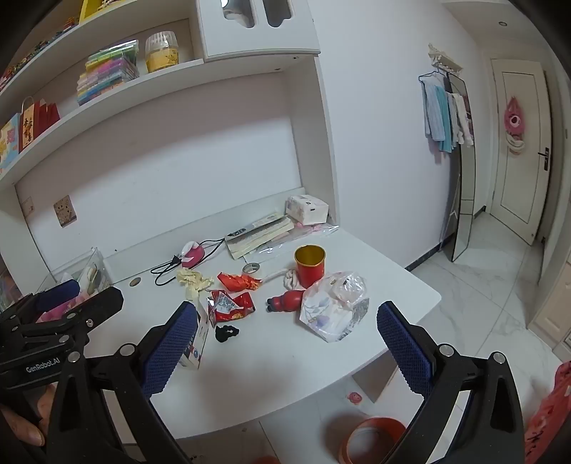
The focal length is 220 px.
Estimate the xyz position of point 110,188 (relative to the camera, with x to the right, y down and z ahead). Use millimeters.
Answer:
(-550, -165, 519)

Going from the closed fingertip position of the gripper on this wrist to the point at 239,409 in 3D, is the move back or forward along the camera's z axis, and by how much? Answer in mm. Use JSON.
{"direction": "forward", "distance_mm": 133}

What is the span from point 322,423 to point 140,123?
1.321 m

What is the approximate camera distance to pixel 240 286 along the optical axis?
0.488 meters

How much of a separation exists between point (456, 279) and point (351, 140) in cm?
128.8

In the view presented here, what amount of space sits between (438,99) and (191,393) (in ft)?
5.244

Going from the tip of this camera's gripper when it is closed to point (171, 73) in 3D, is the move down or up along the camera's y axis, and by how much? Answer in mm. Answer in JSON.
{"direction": "up", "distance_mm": 408}

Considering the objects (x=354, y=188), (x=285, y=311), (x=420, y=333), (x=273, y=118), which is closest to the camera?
(x=420, y=333)

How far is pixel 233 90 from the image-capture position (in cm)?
56.2

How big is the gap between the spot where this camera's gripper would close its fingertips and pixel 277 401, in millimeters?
252

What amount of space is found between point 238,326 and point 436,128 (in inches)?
53.32

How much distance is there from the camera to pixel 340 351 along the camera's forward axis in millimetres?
331

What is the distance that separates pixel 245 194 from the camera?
73.0 centimetres

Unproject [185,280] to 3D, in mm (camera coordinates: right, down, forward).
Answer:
(-260, 102, 524)

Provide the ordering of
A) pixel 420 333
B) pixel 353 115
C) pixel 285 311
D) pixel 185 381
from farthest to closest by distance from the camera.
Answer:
pixel 353 115, pixel 285 311, pixel 185 381, pixel 420 333

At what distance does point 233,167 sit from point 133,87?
0.417 m

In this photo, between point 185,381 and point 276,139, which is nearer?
point 185,381

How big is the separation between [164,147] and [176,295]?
0.438m

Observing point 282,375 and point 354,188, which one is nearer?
point 282,375

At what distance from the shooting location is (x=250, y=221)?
29.85 inches

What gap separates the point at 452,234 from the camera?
62.88 inches

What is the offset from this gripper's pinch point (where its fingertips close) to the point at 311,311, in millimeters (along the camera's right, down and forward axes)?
(48, 92, 257)

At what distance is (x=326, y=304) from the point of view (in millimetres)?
396

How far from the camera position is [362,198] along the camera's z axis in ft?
3.151

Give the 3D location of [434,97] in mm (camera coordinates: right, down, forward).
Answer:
(847, -809, 821)

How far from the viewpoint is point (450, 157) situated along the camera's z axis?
118.2 cm

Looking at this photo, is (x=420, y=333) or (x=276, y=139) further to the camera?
(x=276, y=139)
